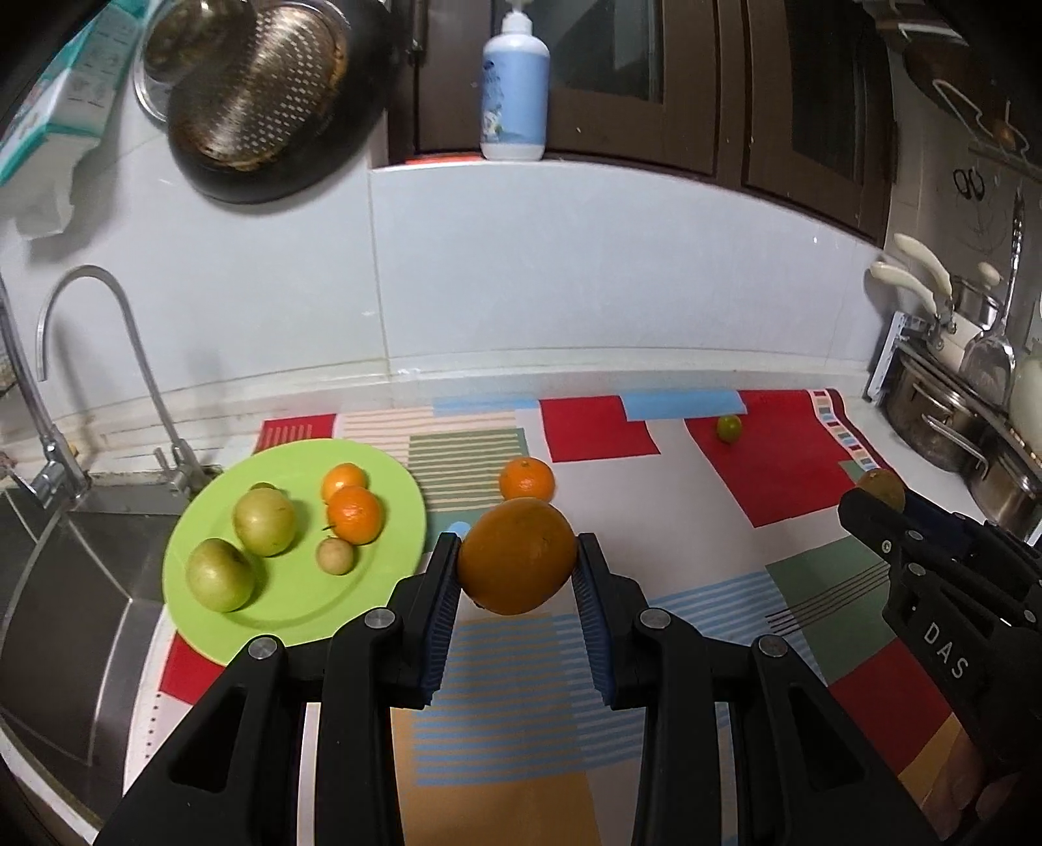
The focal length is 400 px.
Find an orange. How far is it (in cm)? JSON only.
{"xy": [515, 559], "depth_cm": 9.9}
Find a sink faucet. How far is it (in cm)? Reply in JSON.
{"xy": [186, 477], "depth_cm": 29.2}
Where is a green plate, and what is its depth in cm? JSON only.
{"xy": [298, 603], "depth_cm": 21.9}
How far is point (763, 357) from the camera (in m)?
0.430
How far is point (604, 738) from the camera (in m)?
0.165
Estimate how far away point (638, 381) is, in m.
0.412
